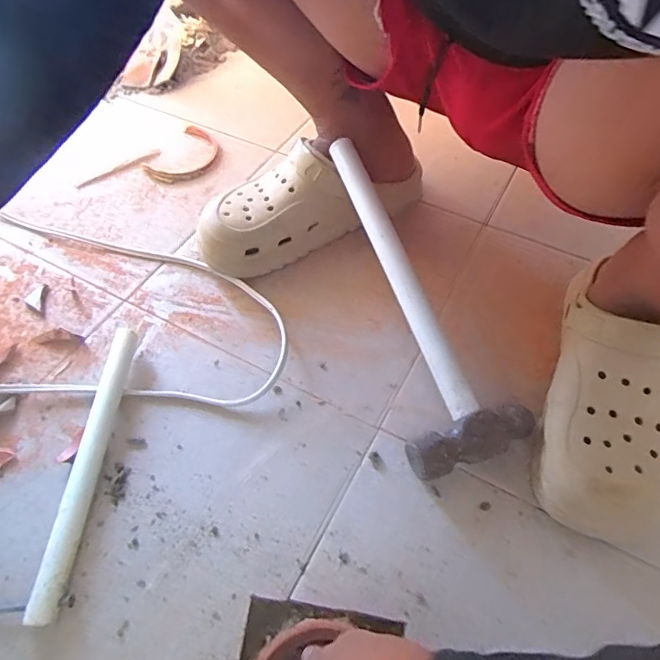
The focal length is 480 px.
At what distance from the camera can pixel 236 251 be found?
48.7cm

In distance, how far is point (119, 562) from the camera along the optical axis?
352mm

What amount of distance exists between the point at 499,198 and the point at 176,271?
0.40 metres

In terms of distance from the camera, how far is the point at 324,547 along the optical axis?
14.35 inches

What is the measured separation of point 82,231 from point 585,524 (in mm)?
578

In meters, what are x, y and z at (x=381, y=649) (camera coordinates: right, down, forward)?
(0.026, 0.163, 0.246)

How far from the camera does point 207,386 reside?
444 millimetres

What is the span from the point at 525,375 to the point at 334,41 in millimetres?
344

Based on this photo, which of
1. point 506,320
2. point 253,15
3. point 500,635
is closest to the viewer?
point 500,635

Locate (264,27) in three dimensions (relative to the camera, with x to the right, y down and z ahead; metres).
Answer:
(-0.057, -0.264, 0.421)

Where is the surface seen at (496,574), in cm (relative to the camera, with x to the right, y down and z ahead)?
(12.1, 17.8, 35.3)

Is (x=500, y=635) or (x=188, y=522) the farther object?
(x=188, y=522)

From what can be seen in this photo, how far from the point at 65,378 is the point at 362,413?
27.3cm

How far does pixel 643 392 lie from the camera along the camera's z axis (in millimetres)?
375

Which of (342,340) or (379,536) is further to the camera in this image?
(342,340)

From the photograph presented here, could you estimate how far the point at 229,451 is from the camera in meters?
0.41

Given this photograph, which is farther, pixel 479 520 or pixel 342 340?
pixel 342 340

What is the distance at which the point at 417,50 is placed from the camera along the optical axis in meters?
0.38

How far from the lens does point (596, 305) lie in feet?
1.36

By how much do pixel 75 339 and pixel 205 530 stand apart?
22.3 centimetres

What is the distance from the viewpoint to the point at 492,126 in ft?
1.26

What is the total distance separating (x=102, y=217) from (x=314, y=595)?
474 mm

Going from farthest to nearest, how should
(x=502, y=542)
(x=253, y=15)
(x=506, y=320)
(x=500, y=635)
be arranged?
(x=506, y=320) > (x=253, y=15) > (x=502, y=542) > (x=500, y=635)
